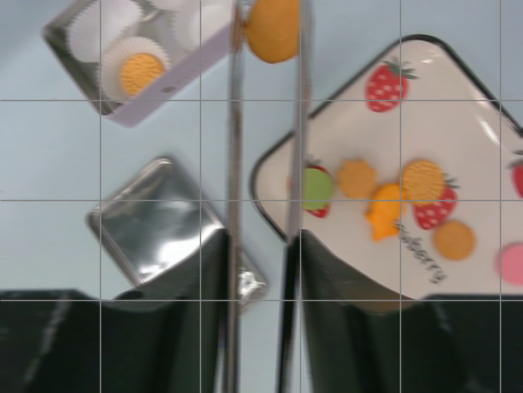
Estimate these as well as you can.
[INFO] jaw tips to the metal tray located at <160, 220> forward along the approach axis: 127 mm
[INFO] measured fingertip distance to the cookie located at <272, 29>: 119 mm
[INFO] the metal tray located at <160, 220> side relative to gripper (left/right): Left
